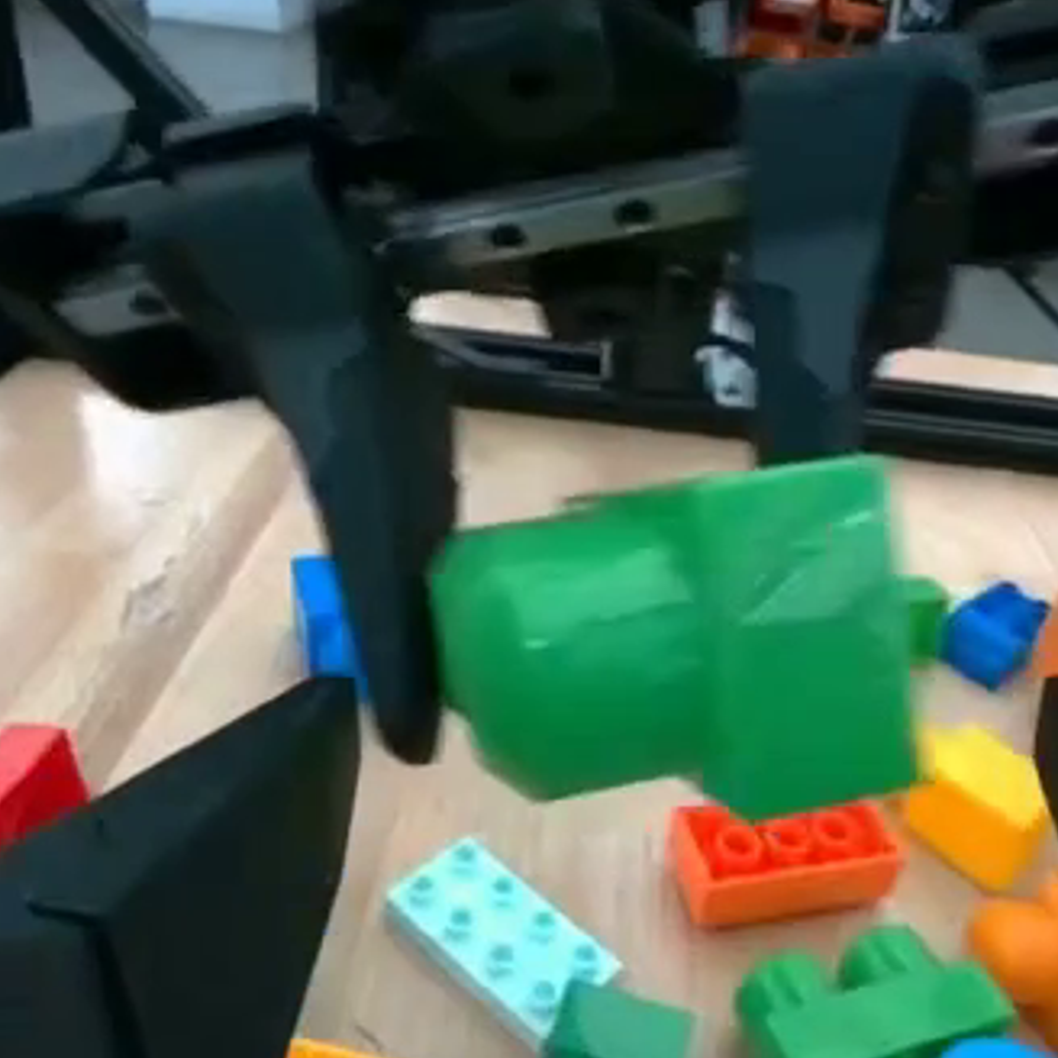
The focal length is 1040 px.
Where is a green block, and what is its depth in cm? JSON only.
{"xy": [617, 1040], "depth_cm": 24.2}
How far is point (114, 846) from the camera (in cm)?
6.9
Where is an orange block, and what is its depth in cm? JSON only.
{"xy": [804, 862], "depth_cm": 31.4}
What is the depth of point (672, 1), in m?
0.145
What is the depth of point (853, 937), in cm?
31.1
